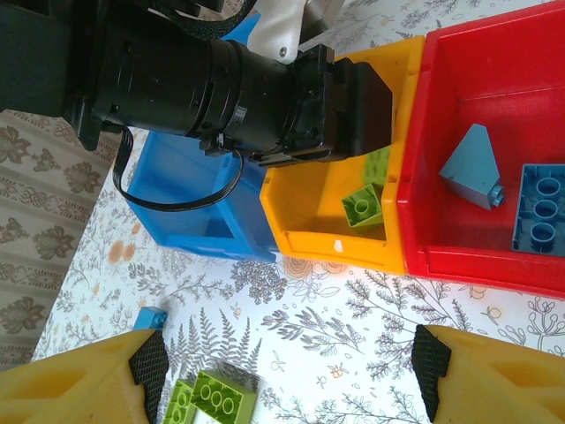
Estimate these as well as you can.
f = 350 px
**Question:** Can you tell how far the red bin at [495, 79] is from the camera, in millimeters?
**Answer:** 274 millimeters

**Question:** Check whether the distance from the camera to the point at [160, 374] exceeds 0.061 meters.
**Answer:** yes

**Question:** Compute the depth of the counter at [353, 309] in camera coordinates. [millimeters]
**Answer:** 300 millimeters

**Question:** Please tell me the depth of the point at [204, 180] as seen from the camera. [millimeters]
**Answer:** 443 millimeters

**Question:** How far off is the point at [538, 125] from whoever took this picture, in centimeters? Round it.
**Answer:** 26 centimeters

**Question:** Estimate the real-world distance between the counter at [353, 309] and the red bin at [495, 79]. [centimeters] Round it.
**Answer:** 22 centimeters

